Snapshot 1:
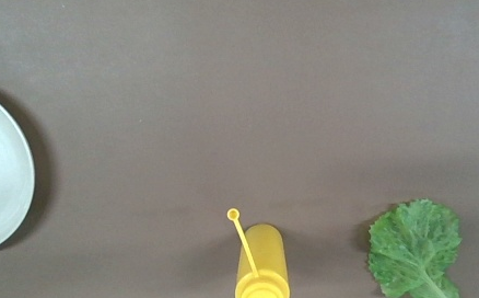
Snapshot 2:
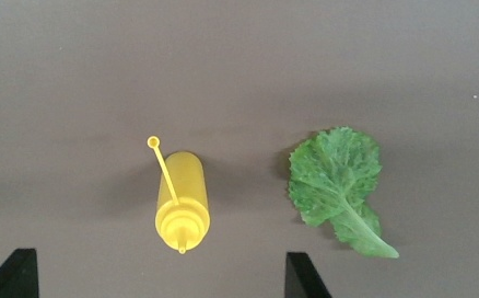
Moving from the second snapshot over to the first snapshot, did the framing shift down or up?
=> up
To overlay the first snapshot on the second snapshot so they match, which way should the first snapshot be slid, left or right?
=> left
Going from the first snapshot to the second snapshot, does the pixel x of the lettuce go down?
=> yes
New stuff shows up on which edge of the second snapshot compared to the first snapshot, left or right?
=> right
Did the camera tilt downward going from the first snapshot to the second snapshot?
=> yes
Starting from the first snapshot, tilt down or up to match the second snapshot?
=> down
